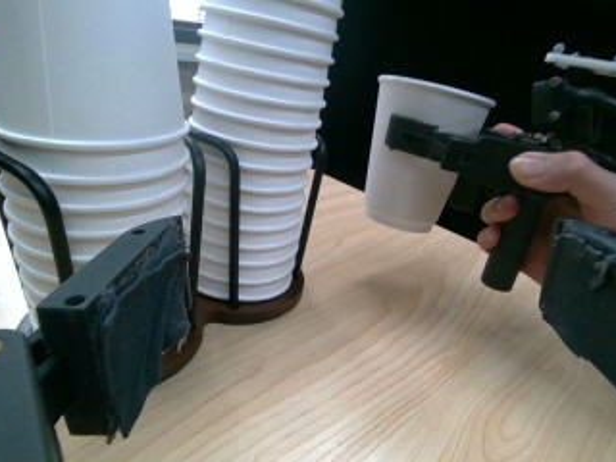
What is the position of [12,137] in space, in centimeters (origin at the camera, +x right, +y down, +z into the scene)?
(-11.9, -3.8, 17.2)

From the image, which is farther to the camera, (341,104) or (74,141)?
(341,104)

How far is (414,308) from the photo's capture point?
13.71 inches

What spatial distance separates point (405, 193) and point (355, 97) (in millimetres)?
1193

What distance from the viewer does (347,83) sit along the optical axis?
1.44 m

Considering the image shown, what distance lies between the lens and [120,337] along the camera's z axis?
0.07 m

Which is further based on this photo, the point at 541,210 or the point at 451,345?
the point at 451,345

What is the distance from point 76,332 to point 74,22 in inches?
5.65

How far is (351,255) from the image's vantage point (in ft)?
1.38

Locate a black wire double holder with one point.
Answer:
[233, 206]

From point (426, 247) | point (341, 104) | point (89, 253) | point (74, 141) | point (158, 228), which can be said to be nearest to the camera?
point (158, 228)

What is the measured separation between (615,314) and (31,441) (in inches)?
3.75

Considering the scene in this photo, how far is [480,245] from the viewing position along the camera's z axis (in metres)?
0.31

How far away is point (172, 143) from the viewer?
0.20 m

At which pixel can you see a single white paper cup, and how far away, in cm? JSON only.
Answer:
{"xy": [407, 189], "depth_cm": 31.4}

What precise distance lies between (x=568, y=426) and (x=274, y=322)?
0.666 ft

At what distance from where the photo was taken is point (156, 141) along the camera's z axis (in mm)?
192

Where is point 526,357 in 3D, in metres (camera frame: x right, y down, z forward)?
(0.166, 0.096, 0.310)

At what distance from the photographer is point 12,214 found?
197mm
